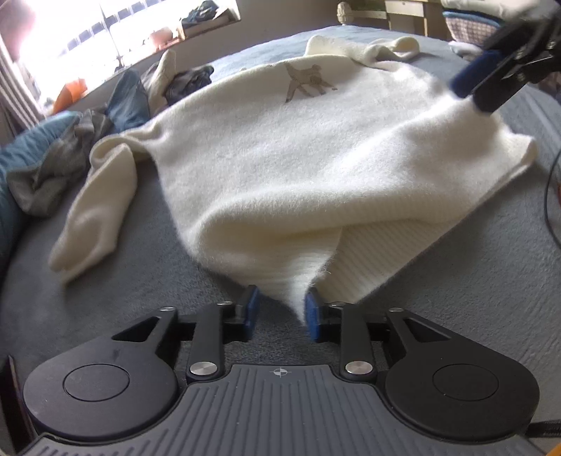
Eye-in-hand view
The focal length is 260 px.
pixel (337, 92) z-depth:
14.2 in
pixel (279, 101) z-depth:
13.9 in
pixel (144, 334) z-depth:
3.1 in
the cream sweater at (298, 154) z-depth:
10.6 in
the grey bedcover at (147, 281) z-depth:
8.6 in
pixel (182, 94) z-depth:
18.8 in
